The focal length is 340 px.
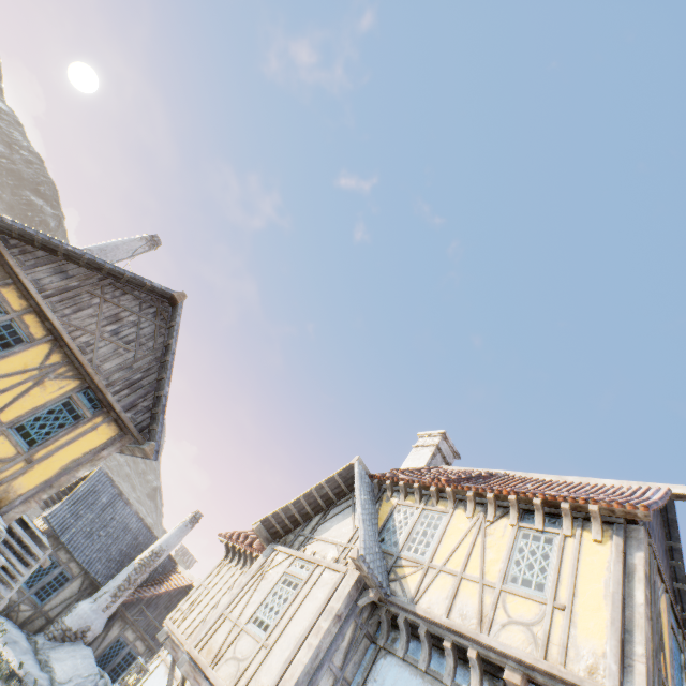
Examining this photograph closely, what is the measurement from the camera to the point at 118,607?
16.8m

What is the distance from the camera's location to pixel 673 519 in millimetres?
8398

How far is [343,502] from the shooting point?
10.7m

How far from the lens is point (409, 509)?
9359mm

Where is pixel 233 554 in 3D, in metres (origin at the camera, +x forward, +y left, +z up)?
(13.12, 4.20, -8.10)

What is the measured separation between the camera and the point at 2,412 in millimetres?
7863

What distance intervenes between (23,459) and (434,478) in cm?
1006

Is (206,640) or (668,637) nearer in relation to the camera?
(668,637)

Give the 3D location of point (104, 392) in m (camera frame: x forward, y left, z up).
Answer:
(8.99, 6.25, -1.31)

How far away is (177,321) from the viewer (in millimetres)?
9992

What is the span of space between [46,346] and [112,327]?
146cm

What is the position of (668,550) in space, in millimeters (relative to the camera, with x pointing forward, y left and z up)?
(8227, -7802, -4974)

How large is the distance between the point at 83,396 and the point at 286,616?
7354 mm

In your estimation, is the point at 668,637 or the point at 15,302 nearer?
the point at 668,637

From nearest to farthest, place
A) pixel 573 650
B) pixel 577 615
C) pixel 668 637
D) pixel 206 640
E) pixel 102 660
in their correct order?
pixel 573 650
pixel 577 615
pixel 668 637
pixel 206 640
pixel 102 660

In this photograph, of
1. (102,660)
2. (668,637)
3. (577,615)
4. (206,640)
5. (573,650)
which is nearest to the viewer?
(573,650)

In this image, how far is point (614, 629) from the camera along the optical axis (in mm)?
5184

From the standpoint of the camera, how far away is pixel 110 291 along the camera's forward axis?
31.4ft

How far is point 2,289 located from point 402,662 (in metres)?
12.1

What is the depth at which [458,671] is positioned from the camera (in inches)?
242

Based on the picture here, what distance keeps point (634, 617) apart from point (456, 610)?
2.77 meters

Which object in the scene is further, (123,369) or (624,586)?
(123,369)

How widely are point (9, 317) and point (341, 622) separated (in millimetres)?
10228
